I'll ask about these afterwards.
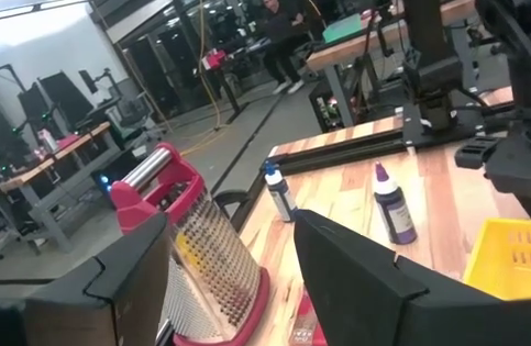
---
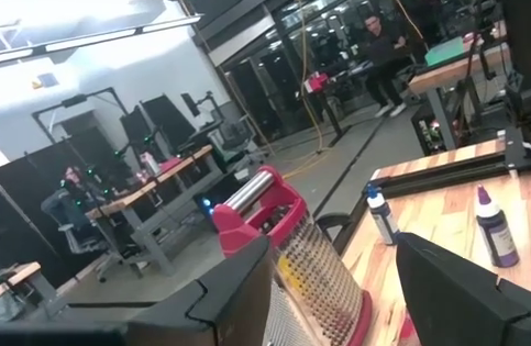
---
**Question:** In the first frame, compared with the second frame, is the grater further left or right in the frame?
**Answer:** left

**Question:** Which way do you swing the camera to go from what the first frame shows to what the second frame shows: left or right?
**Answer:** left

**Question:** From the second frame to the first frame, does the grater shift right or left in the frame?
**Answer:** left

